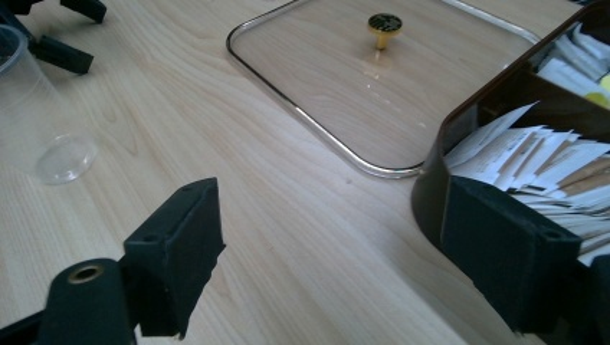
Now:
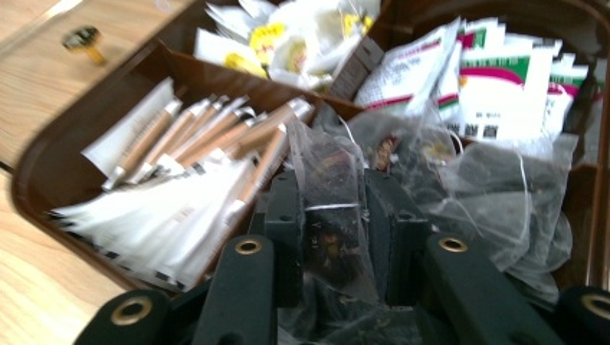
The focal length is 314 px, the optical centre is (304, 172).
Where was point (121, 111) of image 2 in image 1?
[481, 116]
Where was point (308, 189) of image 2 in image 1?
out of view
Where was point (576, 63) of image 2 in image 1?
out of view
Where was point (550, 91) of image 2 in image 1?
out of view
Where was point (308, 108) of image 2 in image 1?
out of view
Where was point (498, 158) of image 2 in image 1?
out of view
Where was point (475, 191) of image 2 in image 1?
out of view
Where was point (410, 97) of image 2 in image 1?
out of view
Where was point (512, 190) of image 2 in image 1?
out of view
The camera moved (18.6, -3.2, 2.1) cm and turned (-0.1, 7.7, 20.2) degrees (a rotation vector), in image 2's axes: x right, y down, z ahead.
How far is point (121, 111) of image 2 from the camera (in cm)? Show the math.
Same point in image 1: (481, 116)
Lens distortion: small
With the camera's turn undone = (481, 116) rotated by (0.1, -7.7, -20.2) degrees = (402, 71)
Parallax in x = 402 - 121 = 281 px
Pixels from centre = 402 - 304 = 98 px
Depth = (focal length × move right - pixels from centre × move ahead) / parallax = (314 × 18.6 - 98 × 2.1) / 281 = (5840.4 - 205.8) / 281 = 5634.6 / 281 = 20.1 cm
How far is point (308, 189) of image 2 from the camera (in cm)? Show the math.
Same point in image 1: out of view, so can't triangulate
Depth by eye ≈ 9.2 cm
